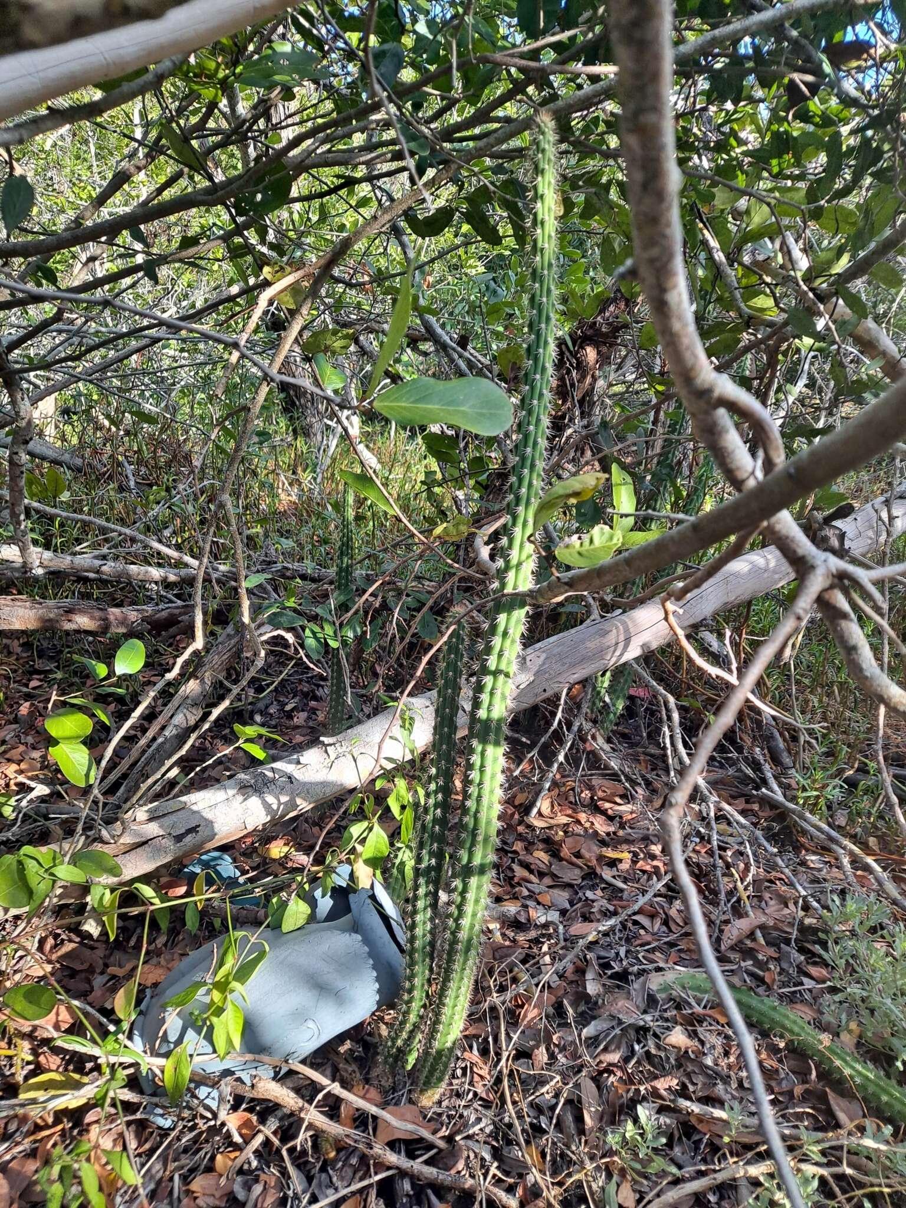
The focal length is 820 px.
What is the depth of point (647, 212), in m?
0.38
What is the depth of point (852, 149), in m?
1.03
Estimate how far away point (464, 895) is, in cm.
98.8
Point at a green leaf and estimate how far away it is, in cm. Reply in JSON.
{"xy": [448, 404], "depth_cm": 58.9}
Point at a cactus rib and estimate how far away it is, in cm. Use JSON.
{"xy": [499, 665], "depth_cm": 94.6}
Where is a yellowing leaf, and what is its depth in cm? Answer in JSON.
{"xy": [567, 494], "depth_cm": 63.6}
